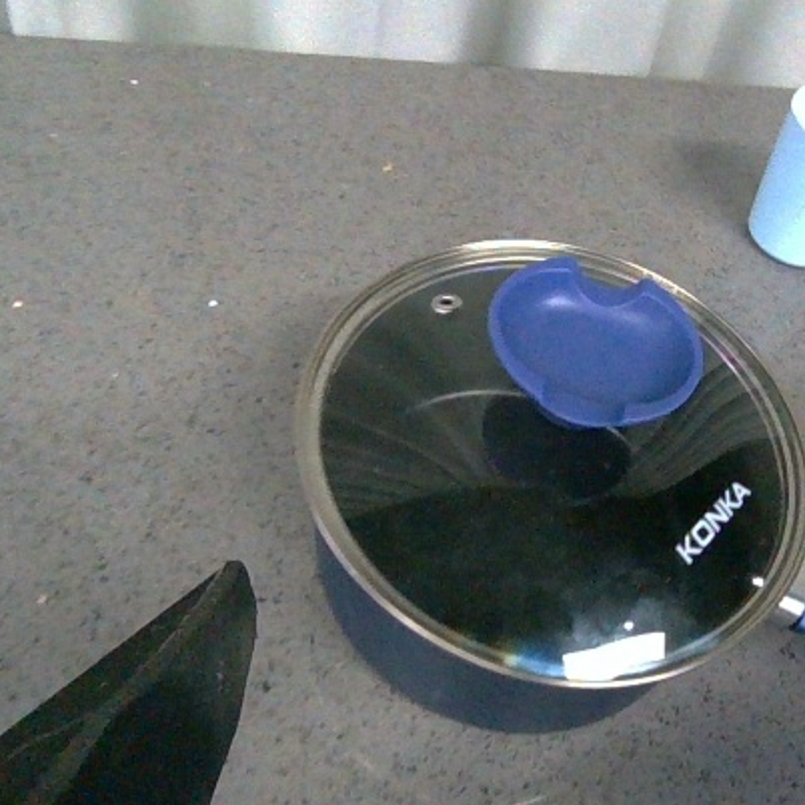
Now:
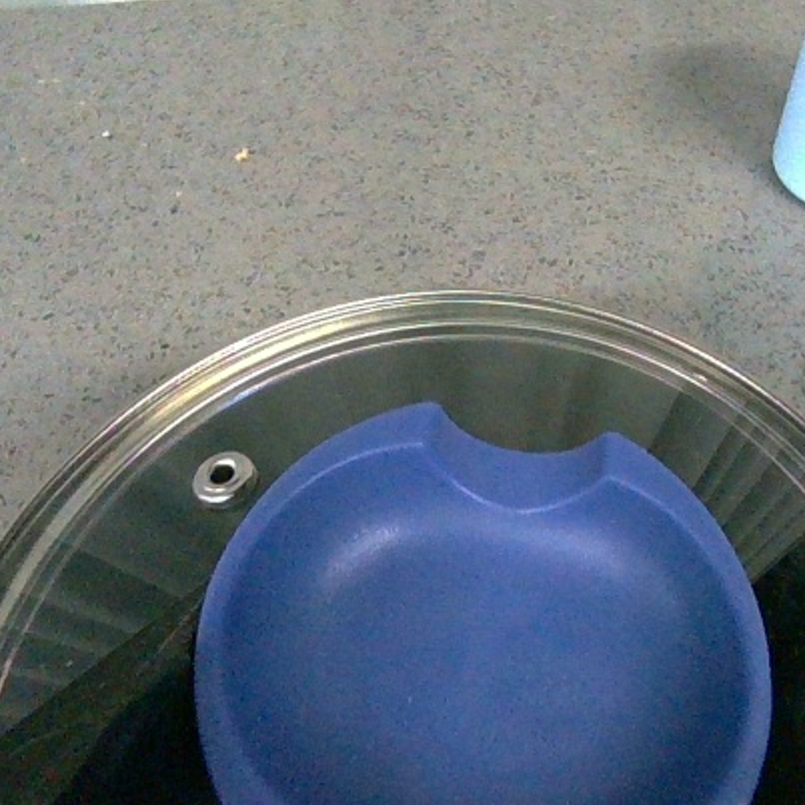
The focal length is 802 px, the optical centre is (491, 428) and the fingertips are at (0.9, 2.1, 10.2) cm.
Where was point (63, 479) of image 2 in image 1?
[352, 302]
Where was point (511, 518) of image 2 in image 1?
[604, 307]
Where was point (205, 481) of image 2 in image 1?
[437, 304]
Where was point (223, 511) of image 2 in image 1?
[446, 315]
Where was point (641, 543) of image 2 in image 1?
[657, 321]
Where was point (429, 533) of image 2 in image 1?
[568, 310]
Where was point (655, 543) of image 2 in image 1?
[663, 322]
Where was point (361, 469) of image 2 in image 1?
[545, 276]
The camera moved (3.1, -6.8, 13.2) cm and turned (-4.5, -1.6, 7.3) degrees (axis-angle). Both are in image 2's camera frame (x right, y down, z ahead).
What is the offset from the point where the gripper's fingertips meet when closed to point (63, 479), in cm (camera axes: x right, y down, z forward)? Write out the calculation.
In image 1: (352, 302)
Lens distortion: small
Without the rotation = (352, 302) rotated by (4.5, 1.6, -7.3) degrees = (354, 255)
Shift in x = 354 - 63 = 291 px
Pixels from centre = 354 - 491 = -137 px
Depth = (focal length · move right - pixels from centre · move ahead) / shift = (802 · 3.1 - (-137) · 13.2) / 291 = (2486.2 - (-1808.4)) / 291 = 4294.6 / 291 = 14.8 cm
Right of the camera = (x - centre x) · depth / focal length = (63 - 491) · 14.8 / 802 = -7.9 cm
Down from the camera = (y - centre y) · depth / focal length = (479 - 428) · 14.8 / 802 = 0.9 cm
Offset = (right, down, depth) - fingertips = (-7.9, 0.9, 14.8) - (0.9, 2.1, 10.2) = (-8.8, -1.2, 4.6) cm
Between the fingers? no
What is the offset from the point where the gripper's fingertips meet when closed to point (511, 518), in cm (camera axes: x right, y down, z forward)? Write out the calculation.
In image 1: (604, 307)
Lens distortion: small
Without the rotation = (604, 307) rotated by (4.5, 1.6, -7.3) degrees = (608, 226)
Shift in y = 226 - 518 = -292 px
Pixels from centre = 226 - 428 = -202 px
Depth = (focal length · move down - pixels from centre · move ahead) / shift = (802 · (-6.8) - (-202) · 13.2) / (-292) = (-5453.6 - (-2666.4)) / (-292) = -2787.2 / (-292) = 9.5 cm
Right of the camera = (x - centre x) · depth / focal length = (511 - 491) · 9.5 / 802 = 0.2 cm
Down from the camera = (y - centre y) · depth / focal length = (518 - 428) · 9.5 / 802 = 1.1 cm
Offset = (right, down, depth) - fingertips = (0.2, 1.1, 9.5) - (0.9, 2.1, 10.2) = (-0.7, -1.0, -0.7) cm
Between the fingers? maybe
